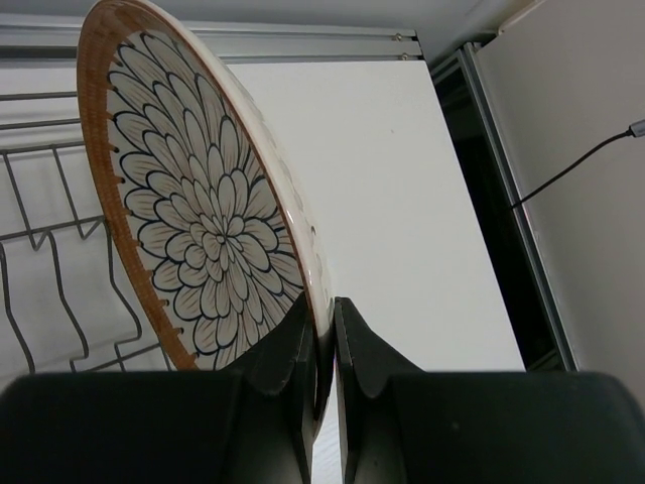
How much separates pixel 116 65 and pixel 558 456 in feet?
0.691

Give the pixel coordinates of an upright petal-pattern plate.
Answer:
[201,201]

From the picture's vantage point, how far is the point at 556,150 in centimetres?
64.7

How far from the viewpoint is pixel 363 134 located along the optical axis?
0.478 metres

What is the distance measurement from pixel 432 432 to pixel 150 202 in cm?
23.2

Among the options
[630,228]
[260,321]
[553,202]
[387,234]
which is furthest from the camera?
[553,202]

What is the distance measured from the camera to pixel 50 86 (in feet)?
1.054

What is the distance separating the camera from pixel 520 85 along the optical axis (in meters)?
0.671

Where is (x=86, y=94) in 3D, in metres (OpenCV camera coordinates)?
(-0.122, -0.076, 0.196)

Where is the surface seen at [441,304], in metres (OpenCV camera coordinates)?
(0.139, 0.071, 0.493)

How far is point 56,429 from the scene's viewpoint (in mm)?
31

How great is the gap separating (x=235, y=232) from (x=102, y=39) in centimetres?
9.9

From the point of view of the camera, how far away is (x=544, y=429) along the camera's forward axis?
3.1 centimetres

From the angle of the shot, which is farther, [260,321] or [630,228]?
[630,228]

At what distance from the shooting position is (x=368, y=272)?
44.6cm

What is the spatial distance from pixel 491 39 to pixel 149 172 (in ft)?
2.330

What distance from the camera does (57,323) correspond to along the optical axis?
0.967ft

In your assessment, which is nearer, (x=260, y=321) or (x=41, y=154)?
(x=260, y=321)
